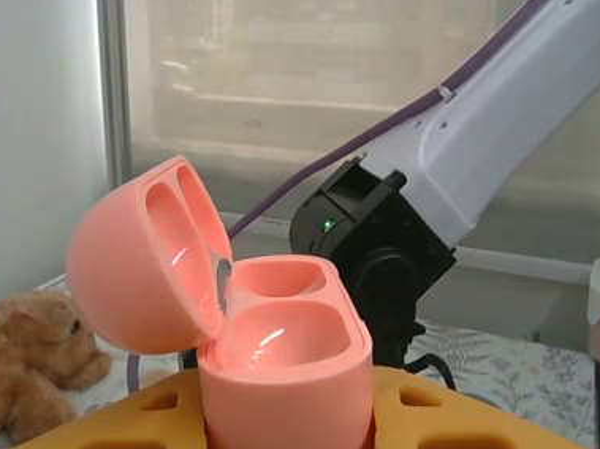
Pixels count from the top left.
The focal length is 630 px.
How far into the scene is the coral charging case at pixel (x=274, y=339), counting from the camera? About 3.1 inches.
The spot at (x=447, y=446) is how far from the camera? Somewhere near 2.9 inches.
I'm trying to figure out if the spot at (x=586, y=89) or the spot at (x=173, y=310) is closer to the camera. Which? the spot at (x=173, y=310)
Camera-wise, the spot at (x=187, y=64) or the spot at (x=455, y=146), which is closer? The spot at (x=455, y=146), by the look of it.
